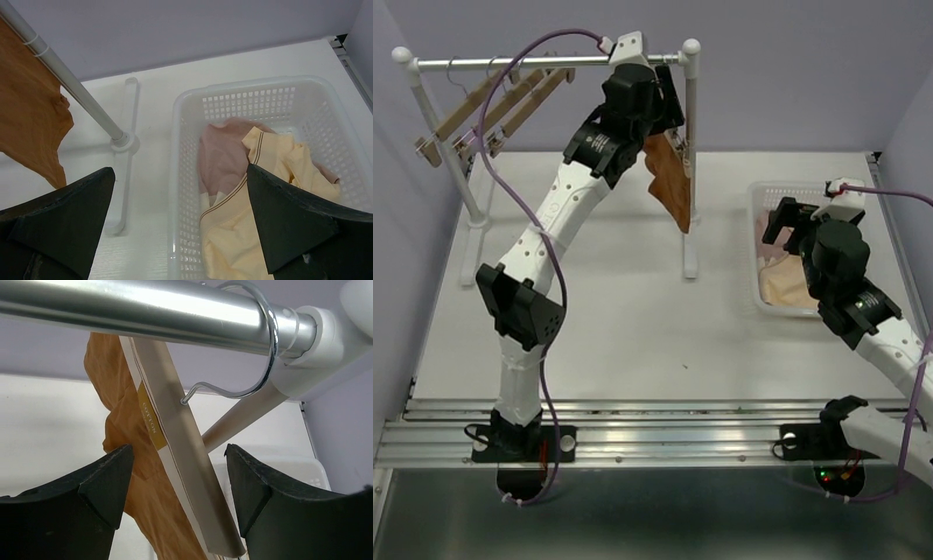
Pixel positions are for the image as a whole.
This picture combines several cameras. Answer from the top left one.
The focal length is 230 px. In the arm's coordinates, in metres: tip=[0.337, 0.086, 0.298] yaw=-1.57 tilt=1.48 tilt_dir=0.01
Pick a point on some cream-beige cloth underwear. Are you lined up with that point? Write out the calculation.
Cream-beige cloth underwear: pixel (248, 236)
Where the gripper would land if lowered vertically: (213, 240)
Error right in the picture ≈ 0.048 m
Error up in the picture ≈ 0.004 m
Picture right, in the arm's axes = (cos(yaw), sin(yaw)) = (cos(-1.57), sin(-1.57)) = (0.001, -1.000)
Picture up, in the arm's axes = (-sin(yaw), cos(yaw)) = (1.000, 0.001)
Move = error right × picture right + error up × picture up = 0.048 × (0.001, -1.000) + 0.004 × (1.000, 0.001) = (0.004, -0.048) m
Goal = tip + move = (0.337, 0.086) + (0.004, -0.048) = (0.341, 0.038) m
Distance to move = √(0.004² + (-0.048)²) = 0.048 m
Lined up (within 0.02 m)? 0.048 ≥ 0.02, so no
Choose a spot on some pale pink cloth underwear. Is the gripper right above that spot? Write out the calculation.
Pale pink cloth underwear: pixel (224, 157)
Where the gripper would land if lowered vertically: (213, 240)
Error right in the picture ≈ 0.027 m
Error up in the picture ≈ 0.138 m
Picture right, in the arm's axes = (cos(yaw), sin(yaw)) = (cos(-1.57), sin(-1.57)) = (0.001, -1.000)
Picture up, in the arm's axes = (-sin(yaw), cos(yaw)) = (1.000, 0.001)
Move = error right × picture right + error up × picture up = 0.027 × (0.001, -1.000) + 0.138 × (1.000, 0.001) = (0.138, -0.027) m
Goal = tip + move = (0.337, 0.086) + (0.138, -0.027) = (0.475, 0.059) m
Distance to move = √(0.138² + (-0.027)²) = 0.141 m
Lined up (within 0.02 m)? 0.141 ≥ 0.02, so no
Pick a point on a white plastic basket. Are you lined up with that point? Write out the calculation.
White plastic basket: pixel (245, 87)
Where the gripper would land if lowered vertically: (213, 240)
Error right in the picture ≈ 0.078 m
Error up in the picture ≈ 0.232 m
Picture right, in the arm's axes = (cos(yaw), sin(yaw)) = (cos(-1.57), sin(-1.57)) = (0.001, -1.000)
Picture up, in the arm's axes = (-sin(yaw), cos(yaw)) = (1.000, 0.001)
Move = error right × picture right + error up × picture up = 0.078 × (0.001, -1.000) + 0.232 × (1.000, 0.001) = (0.232, -0.078) m
Goal = tip + move = (0.337, 0.086) + (0.232, -0.078) = (0.569, 0.008) m
Distance to move = √(0.232² + (-0.078)²) = 0.245 m
Lined up (within 0.02 m)? 0.245 ≥ 0.02, so no
